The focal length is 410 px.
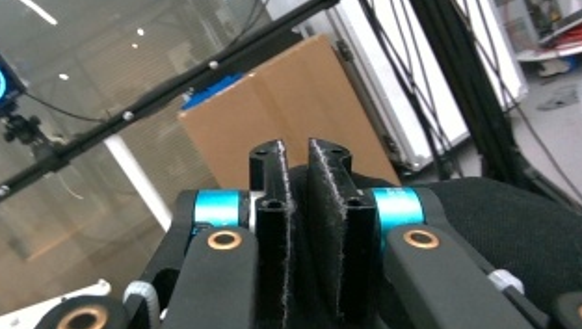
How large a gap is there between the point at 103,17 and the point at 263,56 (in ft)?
3.462

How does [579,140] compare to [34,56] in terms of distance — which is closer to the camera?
[579,140]

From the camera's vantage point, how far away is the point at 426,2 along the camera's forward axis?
43.04 inches

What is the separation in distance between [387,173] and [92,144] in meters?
1.283

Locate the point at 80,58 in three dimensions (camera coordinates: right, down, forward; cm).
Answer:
(-121.5, -61.4, 222.1)

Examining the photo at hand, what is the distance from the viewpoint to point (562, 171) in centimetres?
164.6

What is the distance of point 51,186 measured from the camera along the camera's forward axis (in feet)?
7.753

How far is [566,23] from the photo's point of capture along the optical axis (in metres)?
2.364

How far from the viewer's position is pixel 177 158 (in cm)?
256.1

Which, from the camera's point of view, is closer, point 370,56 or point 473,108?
point 473,108

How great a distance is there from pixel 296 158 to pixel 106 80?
4.361 feet

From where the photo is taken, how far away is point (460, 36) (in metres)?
1.103

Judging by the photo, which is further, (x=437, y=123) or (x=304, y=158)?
(x=304, y=158)

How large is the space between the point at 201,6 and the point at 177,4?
0.145m

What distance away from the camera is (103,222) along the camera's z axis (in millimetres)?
2497

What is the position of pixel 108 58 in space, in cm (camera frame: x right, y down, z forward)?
(-107.0, -62.3, 227.2)

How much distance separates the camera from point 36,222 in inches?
92.97

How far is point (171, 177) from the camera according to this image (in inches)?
101.13

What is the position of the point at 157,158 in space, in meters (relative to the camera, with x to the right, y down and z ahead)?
(-0.858, -0.035, 2.527)

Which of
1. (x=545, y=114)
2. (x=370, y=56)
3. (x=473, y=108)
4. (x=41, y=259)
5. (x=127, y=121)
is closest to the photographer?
(x=127, y=121)

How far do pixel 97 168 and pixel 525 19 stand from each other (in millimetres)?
2717

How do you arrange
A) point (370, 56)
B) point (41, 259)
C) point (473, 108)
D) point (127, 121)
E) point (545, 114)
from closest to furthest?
point (127, 121) → point (473, 108) → point (370, 56) → point (545, 114) → point (41, 259)

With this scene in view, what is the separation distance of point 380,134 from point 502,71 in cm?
66.1
